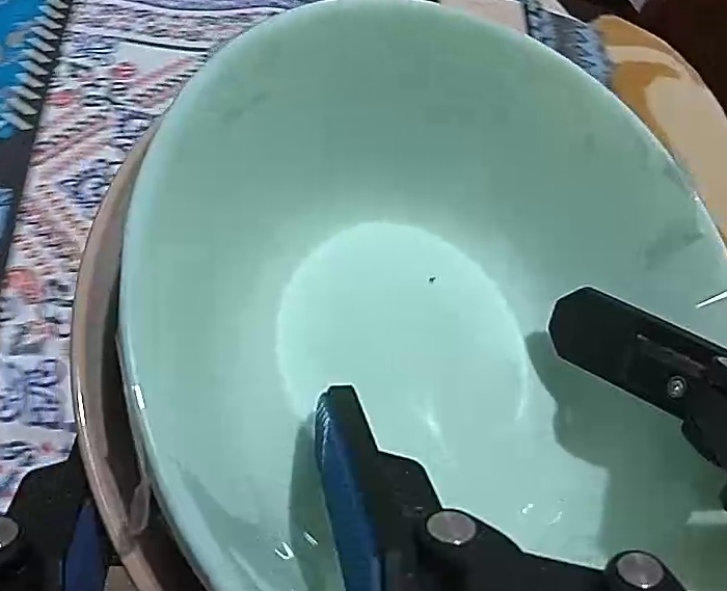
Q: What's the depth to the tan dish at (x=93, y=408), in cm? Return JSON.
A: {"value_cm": 8.5}
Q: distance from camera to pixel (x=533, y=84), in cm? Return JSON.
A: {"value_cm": 14.7}
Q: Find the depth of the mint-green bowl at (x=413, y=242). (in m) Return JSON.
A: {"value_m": 0.158}
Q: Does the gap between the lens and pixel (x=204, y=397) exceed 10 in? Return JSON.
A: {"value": false}
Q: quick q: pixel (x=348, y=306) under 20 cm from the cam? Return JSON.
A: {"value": true}
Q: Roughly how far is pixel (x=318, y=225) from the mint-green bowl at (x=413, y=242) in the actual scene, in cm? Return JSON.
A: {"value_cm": 2.7}
